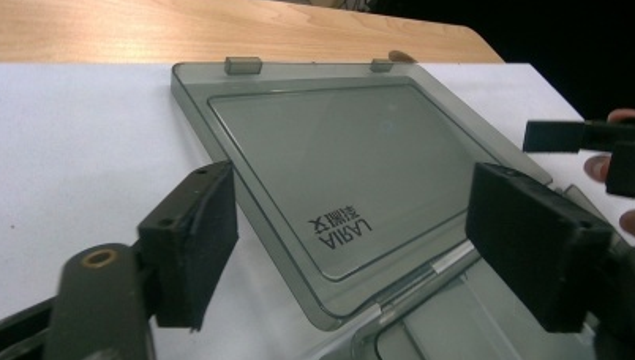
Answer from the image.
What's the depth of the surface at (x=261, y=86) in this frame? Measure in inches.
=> 7.6
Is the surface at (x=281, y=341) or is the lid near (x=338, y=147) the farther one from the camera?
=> lid near (x=338, y=147)
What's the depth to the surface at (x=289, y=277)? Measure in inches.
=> 4.4
